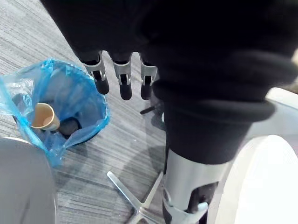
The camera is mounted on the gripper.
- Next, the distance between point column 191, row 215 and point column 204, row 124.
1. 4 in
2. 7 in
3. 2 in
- 3.
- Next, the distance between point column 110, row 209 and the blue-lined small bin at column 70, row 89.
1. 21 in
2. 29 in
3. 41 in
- 1.
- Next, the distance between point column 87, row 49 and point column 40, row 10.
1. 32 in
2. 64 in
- 1.
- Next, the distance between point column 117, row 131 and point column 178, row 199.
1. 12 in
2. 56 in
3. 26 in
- 3.
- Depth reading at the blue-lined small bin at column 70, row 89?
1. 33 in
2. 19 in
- 2.
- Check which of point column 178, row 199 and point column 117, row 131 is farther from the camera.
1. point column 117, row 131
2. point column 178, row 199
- 1.
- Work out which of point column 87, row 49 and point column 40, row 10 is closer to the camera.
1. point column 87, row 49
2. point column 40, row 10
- 1.
